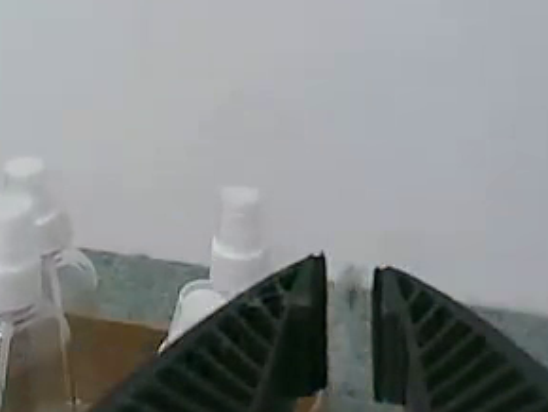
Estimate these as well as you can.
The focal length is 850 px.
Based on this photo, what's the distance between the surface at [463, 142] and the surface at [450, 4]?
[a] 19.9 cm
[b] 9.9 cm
b
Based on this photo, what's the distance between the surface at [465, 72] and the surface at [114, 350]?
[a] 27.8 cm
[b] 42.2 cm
a
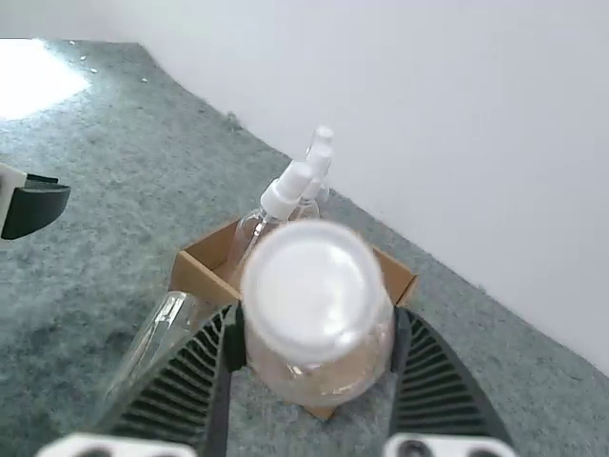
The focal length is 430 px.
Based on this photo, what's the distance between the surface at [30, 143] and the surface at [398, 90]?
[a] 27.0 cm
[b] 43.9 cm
b
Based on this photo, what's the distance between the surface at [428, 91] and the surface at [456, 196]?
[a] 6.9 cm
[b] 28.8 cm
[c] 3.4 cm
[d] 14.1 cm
d
